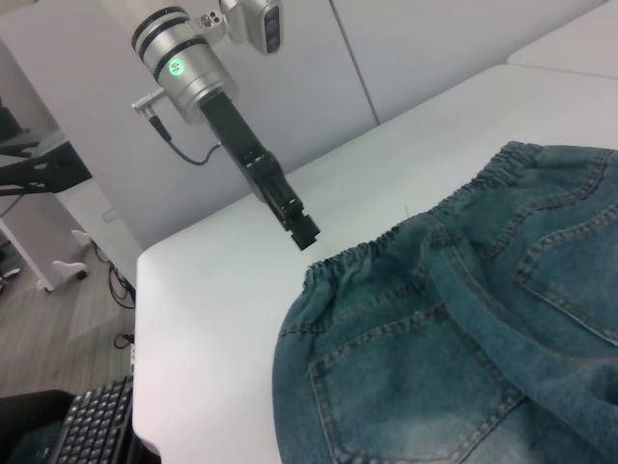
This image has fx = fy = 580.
Input: The waistband located at (386, 257) from the keyboard located at (91, 421), distance? [cm]
Output: 49.5 centimeters.
Input: Distance of the keyboard located at (91, 421) from the lens? [cm]
Output: 76.3 centimeters.
Input: State how much farther from the camera point (20, 283) is than point (569, 142). [cm]
Output: 267.7 centimeters.
Input: Can you tell me whether point (80, 19) or the waistband located at (386, 257) is closer to the camera?
Output: The waistband located at (386, 257).
Input: Given point (439, 156) and point (292, 391), return the one closer to the camera.
Output: Point (292, 391).
Input: What is the distance between point (292, 391) and point (569, 142), measured point to point? [cm]
Output: 36.0 centimeters.
